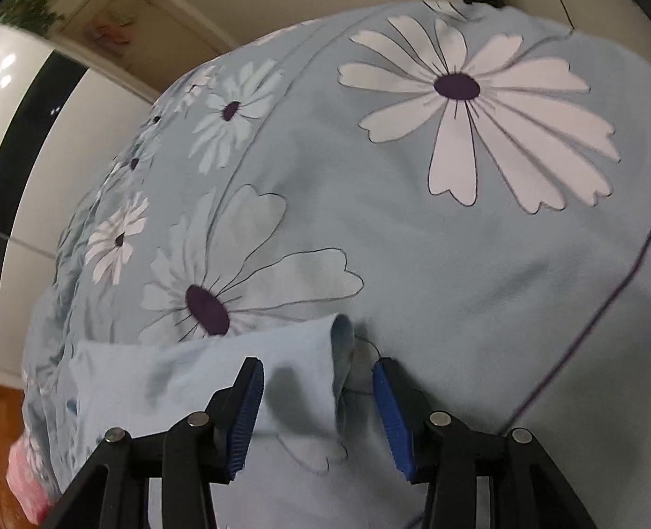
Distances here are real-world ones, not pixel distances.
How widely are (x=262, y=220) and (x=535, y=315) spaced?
0.157 m

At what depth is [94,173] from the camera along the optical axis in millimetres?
1182

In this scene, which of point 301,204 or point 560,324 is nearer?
point 560,324

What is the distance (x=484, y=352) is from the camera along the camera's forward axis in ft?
0.320

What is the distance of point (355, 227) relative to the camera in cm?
14.6

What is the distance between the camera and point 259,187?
19.0cm

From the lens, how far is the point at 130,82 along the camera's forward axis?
1124mm

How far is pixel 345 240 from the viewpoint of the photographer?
0.479ft

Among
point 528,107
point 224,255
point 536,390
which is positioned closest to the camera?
point 536,390

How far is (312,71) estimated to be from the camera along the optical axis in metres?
0.215

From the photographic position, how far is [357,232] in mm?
144

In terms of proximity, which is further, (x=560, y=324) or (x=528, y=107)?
(x=528, y=107)

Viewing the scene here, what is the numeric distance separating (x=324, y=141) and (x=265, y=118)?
0.264ft

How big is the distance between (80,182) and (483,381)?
6.146 feet

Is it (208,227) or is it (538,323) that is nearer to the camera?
(538,323)

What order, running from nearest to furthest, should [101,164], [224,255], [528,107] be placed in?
[528,107] → [224,255] → [101,164]

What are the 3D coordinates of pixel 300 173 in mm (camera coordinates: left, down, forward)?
(15, -59, 176)

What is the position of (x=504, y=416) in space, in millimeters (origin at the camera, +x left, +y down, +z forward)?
(-71, 57, 83)

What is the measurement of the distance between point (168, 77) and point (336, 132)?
3243 millimetres

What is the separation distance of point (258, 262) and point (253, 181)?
65mm

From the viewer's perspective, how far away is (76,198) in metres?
1.162

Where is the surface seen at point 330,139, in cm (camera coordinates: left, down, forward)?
(-0.4, -8.2, 17.5)

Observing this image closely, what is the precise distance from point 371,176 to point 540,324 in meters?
0.112
